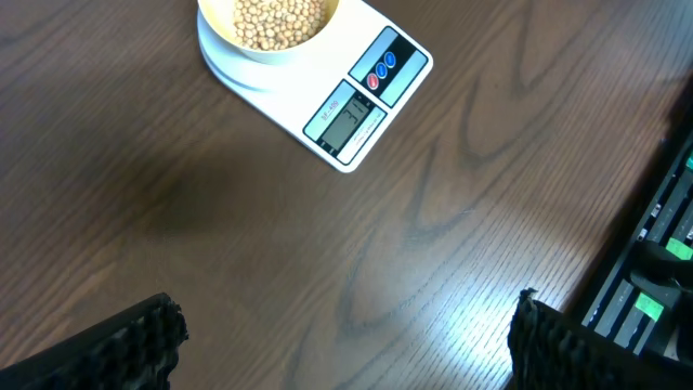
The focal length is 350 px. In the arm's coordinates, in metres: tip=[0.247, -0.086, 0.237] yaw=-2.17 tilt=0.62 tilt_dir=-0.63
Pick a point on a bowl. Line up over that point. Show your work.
Bowl: at (222, 26)
Going straight down, the gripper lands at: (342, 273)
Offset right in the image ≈ -0.107 m
Offset up in the image ≈ 0.210 m
Image right, in the arm's axes = (cos(yaw), sin(yaw)) = (cos(-2.17), sin(-2.17)) = (-0.564, -0.826)
Image up, in the arm's axes = (-sin(yaw), cos(yaw)) = (0.826, -0.564)
Move = offset right × image right + offset up × image up = -0.107 × (-0.564, -0.826) + 0.210 × (0.826, -0.564) = (0.234, -0.030) m
New position = tip + move = (0.247, -0.086) + (0.234, -0.030) = (0.481, -0.116) m
Length of the move = √(0.234² + (-0.030)²) = 0.236 m
Lined up before the move (within 0.02 m)? 0.236 ≥ 0.02, so no
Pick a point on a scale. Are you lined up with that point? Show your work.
Scale: at (332, 95)
Going straight down, the gripper lands at: (342, 273)
Offset right in the image ≈ -0.012 m
Offset up in the image ≈ 0.170 m
Image right, in the arm's axes = (cos(yaw), sin(yaw)) = (cos(-2.17), sin(-2.17)) = (-0.564, -0.826)
Image up, in the arm's axes = (-sin(yaw), cos(yaw)) = (0.826, -0.564)
Move = offset right × image right + offset up × image up = -0.012 × (-0.564, -0.826) + 0.170 × (0.826, -0.564) = (0.147, -0.086) m
New position = tip + move = (0.247, -0.086) + (0.147, -0.086) = (0.394, -0.172) m
Length of the move = √(0.147² + (-0.086)²) = 0.170 m
Lined up (within 0.02 m)? 0.170 ≥ 0.02, so no
